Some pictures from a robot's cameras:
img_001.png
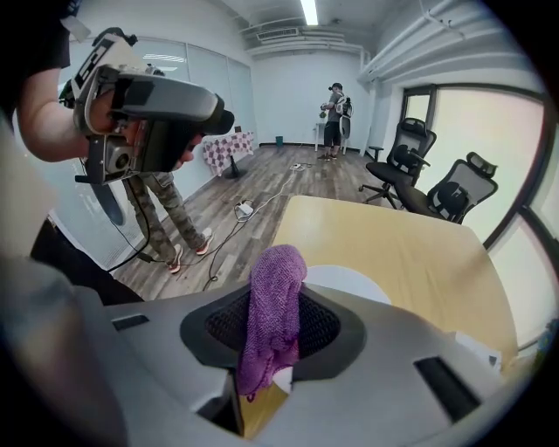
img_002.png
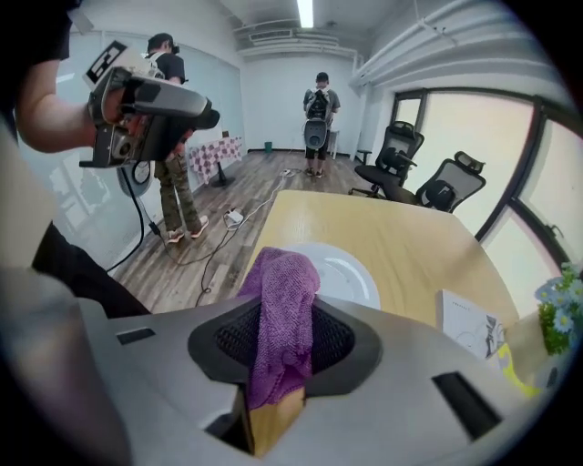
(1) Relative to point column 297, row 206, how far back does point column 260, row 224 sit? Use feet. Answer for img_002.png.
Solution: 3.7 feet
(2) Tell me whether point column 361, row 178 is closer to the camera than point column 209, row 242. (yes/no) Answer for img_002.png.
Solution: no
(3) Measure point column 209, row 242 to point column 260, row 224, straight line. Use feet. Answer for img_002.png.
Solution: 1.8 feet
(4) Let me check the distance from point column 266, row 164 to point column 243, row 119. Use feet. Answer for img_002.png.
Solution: 5.9 feet
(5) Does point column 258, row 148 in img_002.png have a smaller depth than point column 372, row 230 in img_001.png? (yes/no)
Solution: no
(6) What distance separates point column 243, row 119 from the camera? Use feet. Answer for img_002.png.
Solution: 10.4 feet
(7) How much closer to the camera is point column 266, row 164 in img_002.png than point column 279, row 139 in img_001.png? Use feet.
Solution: 2.4 feet
